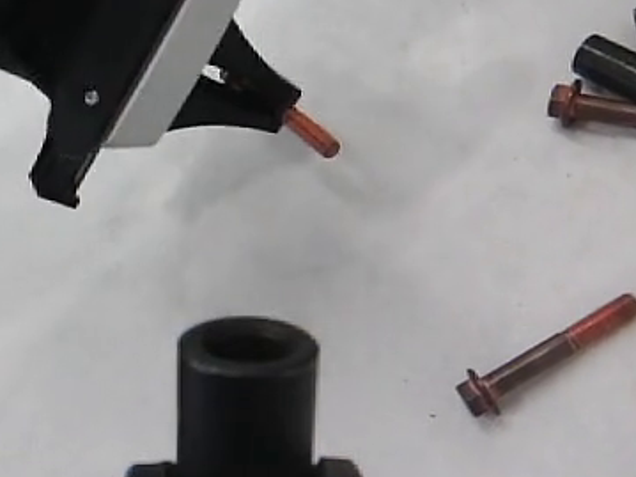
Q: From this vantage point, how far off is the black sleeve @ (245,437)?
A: Roughly 103 mm
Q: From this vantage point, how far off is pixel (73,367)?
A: Roughly 430 mm
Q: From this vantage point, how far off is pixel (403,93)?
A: Roughly 428 mm
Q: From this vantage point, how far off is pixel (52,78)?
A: Roughly 290 mm
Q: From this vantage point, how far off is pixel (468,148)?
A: Roughly 404 mm
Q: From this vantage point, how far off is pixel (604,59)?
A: Roughly 378 mm
